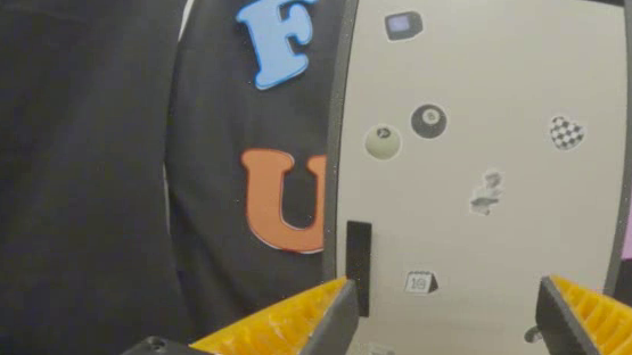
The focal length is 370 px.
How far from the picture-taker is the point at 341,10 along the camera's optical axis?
3.218ft

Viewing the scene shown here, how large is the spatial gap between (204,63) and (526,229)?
3.477ft

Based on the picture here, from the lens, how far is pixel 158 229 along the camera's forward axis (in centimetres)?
106.5

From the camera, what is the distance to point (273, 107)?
3.440ft

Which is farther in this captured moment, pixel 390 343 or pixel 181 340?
pixel 181 340

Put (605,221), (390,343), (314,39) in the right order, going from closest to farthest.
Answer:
1. (605,221)
2. (390,343)
3. (314,39)

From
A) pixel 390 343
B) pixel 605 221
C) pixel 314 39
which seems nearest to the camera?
pixel 605 221

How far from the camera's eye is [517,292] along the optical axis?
404mm

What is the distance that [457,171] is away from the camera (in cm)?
41.4

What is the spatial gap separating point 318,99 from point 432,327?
2.439ft

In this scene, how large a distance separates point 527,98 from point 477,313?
32.5 cm

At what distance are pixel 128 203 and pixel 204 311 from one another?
43.9 centimetres

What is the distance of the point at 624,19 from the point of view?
326mm

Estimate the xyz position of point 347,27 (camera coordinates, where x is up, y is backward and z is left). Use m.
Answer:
(0.221, -0.451, -0.031)

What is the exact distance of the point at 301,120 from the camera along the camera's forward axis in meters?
1.019

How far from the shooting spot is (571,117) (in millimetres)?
363

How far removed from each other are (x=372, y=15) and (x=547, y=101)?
0.847 feet

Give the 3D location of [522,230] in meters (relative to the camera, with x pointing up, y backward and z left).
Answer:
(-0.078, -0.394, -0.241)

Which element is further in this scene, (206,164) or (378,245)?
(206,164)

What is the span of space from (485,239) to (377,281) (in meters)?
0.151

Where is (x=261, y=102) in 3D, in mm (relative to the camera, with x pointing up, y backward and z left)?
(239, -1063, 167)

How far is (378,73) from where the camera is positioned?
43.9 centimetres
